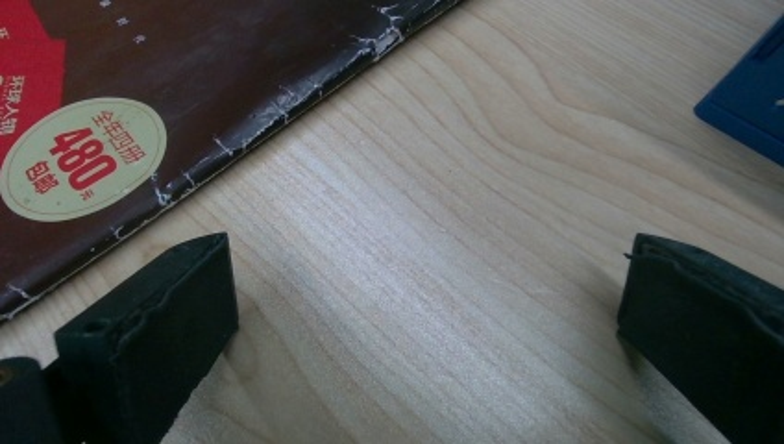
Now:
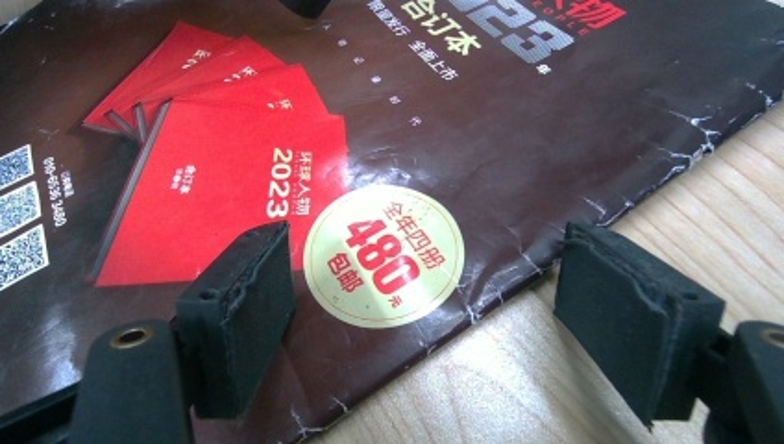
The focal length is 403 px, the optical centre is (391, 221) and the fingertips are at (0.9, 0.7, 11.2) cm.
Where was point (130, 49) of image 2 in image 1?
out of view
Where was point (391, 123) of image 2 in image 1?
[115, 42]
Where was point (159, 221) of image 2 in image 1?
out of view
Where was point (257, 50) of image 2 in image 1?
out of view
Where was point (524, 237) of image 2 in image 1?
[221, 126]
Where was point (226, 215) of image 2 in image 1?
out of view
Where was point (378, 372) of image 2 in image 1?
[61, 257]
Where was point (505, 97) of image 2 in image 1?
[231, 8]
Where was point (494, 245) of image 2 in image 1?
[194, 136]
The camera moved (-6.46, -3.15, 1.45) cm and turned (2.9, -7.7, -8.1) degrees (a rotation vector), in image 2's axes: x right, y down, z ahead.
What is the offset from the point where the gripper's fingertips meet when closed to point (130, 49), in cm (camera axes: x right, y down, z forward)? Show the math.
Same point in image 1: out of view, so can't triangulate
Depth ≈ 15.9 cm
Right of the camera ≈ -10.4 cm
Down from the camera ≈ -6.9 cm
From the fingertips = (right, down, depth) - fingertips = (-10.4, -6.9, 15.9) - (0.9, 0.7, 11.2) = (-11.3, -7.6, 4.7) cm
Is that point where the fingertips would close? no
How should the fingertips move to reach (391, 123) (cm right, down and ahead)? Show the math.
Same point in image 1: (115, 42)
Lens distortion: small
With the camera's turn undone = (115, 42) rotated by (-2.9, 7.7, 8.1) degrees = (216, 48)
Parallax in x = 216 - 391 = -175 px
Pixels from centre = 216 - 391 = -175 px
Depth = (focal length × move right - pixels from centre × move ahead) / parallax = (403 × (-6.46) - (-175) × 1.45) / (-175) = (-2603.38 - (-253.75)) / (-175) = -2349.63 / (-175) = 13.4 cm
Right of the camera = (x - centre x) × depth / focal length = (391 - 391) × 13.4 / 403 = 0.0 cm
Down from the camera = (y - centre y) × depth / focal length = (123 - 221) × 13.4 / 403 = -3.3 cm
From the fingertips = (right, down, depth) - fingertips = (0.0, -3.3, 13.4) - (0.9, 0.7, 11.2) = (-0.9, -4.0, 2.2) cm
Is that point where the fingertips would close? no
